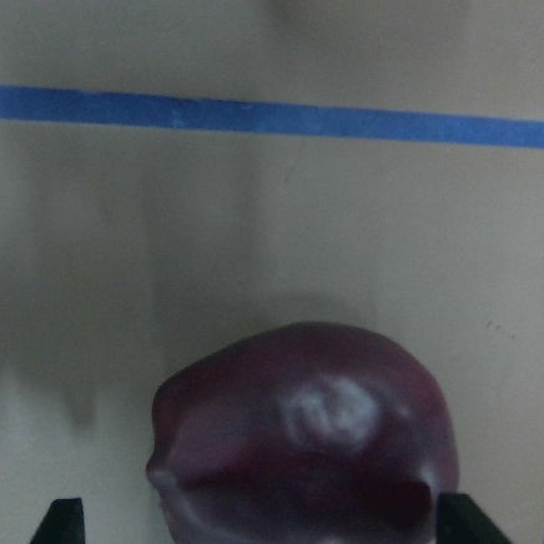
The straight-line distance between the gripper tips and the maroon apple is 2 centimeters.
